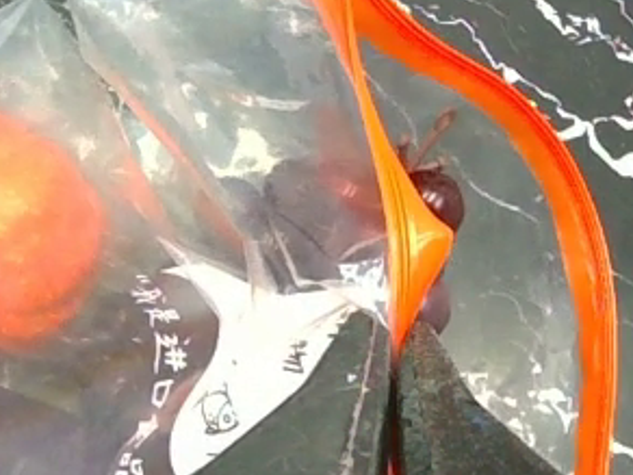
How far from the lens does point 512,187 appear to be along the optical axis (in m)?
0.40

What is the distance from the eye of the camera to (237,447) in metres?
0.10

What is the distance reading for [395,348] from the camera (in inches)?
5.34

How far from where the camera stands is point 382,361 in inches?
5.21

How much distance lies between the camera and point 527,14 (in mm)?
423

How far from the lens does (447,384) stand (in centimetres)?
11.3

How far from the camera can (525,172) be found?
1.313 feet

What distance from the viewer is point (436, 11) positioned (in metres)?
0.41
